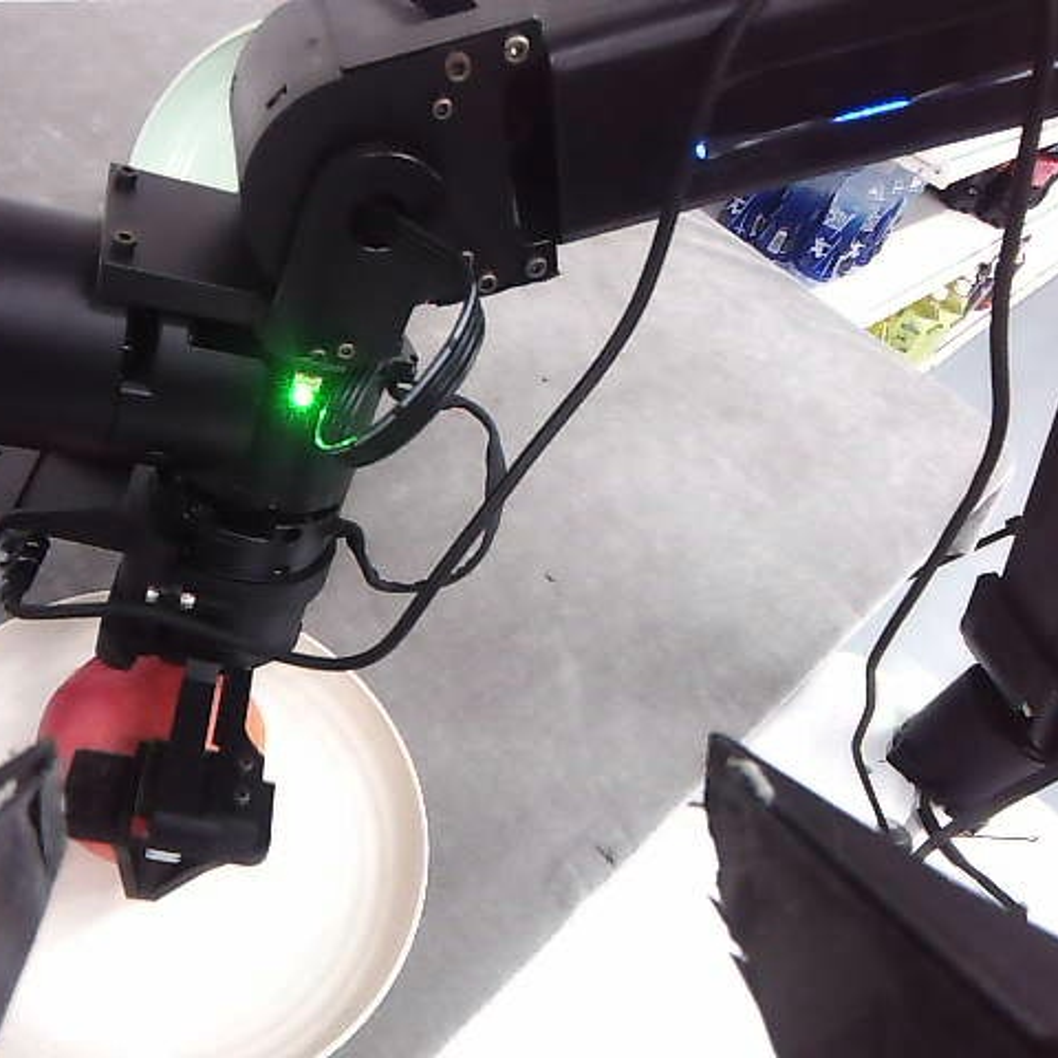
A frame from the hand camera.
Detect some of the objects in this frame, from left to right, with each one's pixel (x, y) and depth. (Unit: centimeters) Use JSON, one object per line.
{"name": "white plate", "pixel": [188, 133], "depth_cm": 58.2}
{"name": "blue plastic package", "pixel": [860, 199], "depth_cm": 174.7}

